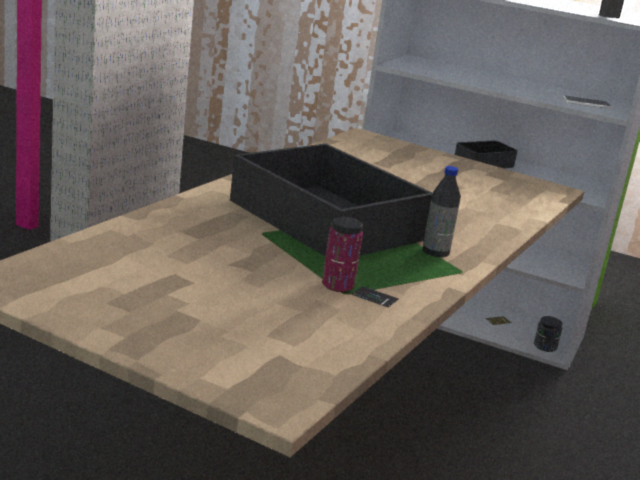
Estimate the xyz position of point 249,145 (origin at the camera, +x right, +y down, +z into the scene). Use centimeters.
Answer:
(-37.7, -50.6, 506.1)

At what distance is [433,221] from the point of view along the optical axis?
7.119 feet

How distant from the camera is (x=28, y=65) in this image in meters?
3.522

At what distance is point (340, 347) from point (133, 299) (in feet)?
1.341

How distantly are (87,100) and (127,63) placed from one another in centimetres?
20.4

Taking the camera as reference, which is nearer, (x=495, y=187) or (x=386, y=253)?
(x=386, y=253)

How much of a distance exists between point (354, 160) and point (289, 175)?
17.4 cm

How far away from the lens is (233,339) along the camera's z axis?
1.712 meters

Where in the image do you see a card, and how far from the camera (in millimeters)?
[375, 296], 1953 millimeters

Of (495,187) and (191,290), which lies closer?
(191,290)

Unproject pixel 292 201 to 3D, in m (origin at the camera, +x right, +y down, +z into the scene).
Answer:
(-0.063, -0.088, 2.171)

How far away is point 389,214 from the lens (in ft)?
7.073

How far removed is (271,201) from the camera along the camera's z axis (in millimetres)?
2231

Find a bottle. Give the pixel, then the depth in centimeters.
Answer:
(442, 215), 215.5 centimeters

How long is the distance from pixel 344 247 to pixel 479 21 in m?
1.711

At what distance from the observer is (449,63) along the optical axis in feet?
11.249

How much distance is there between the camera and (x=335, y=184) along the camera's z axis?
2.488m

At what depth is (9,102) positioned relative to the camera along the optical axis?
5360 millimetres

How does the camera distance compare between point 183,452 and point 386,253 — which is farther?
point 183,452
